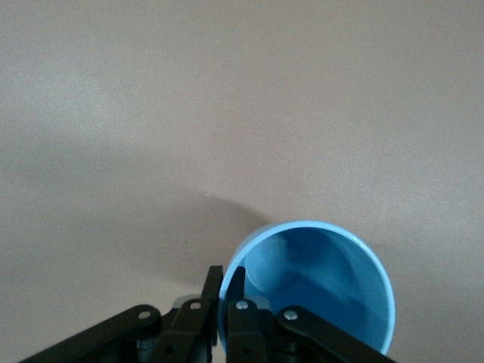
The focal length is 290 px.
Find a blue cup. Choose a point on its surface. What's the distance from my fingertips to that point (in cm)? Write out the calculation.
Where the fingertips would meet: pixel (225, 295), depth: about 16.4 cm
Blue cup: pixel (311, 265), depth: about 20.2 cm
Forward = object depth - fingertip depth = 20.2 - 16.4 = 3.8 cm
Right of the fingertips: about 5.7 cm
Down from the fingertips: about -0.7 cm
Distance = sqrt(forward^2 + right^2 + down^2) = sqrt(3.8^2 + 5.7^2 + (-0.7)^2) = 6.9 cm
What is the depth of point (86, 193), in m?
0.24
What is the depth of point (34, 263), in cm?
23.9
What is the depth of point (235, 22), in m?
0.23
